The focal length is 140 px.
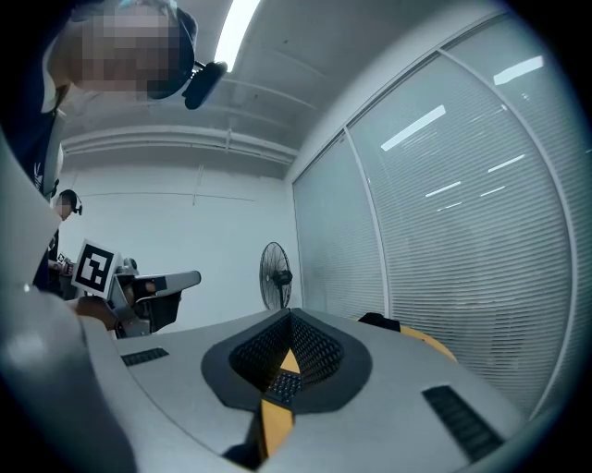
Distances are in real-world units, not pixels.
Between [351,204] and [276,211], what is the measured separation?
107.5 cm

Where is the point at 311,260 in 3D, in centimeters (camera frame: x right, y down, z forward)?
(16.0, 25.8, 153.2)

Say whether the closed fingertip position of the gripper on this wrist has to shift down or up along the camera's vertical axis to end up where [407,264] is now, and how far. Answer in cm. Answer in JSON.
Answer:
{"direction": "down", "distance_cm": 10.7}

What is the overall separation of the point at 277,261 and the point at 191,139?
1.644 metres

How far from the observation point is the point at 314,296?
1452 mm

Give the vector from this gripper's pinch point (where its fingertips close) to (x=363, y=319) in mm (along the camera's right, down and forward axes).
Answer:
(362, 378, 531)

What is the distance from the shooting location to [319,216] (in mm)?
1433

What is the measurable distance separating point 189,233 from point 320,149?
1.703 meters

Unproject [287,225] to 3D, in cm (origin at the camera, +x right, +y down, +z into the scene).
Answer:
(-13.1, -16.2, 188.2)

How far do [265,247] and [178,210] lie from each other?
3.669 ft

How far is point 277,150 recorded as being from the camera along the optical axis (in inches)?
64.75

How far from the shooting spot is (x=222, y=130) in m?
1.201

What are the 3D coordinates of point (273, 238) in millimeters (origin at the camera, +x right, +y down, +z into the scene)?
(-297, 13, 1751)

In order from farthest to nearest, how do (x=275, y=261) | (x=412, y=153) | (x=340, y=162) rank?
(x=275, y=261), (x=340, y=162), (x=412, y=153)

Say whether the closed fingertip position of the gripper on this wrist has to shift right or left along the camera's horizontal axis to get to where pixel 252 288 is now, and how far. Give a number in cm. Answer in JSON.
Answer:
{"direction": "left", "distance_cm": 48.9}

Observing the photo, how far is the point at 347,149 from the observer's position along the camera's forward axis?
1.093 m

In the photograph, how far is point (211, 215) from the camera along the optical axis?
1.466 m

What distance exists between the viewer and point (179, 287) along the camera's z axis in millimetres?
169

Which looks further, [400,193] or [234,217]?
[234,217]

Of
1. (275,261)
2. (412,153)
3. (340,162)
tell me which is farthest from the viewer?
(275,261)

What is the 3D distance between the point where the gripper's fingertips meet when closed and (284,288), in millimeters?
1454

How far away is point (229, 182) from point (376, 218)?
1714mm

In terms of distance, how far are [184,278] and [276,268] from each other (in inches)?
52.68

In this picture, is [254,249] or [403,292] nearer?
[403,292]

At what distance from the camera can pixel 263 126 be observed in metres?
1.635

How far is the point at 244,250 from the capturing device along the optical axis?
1557 millimetres
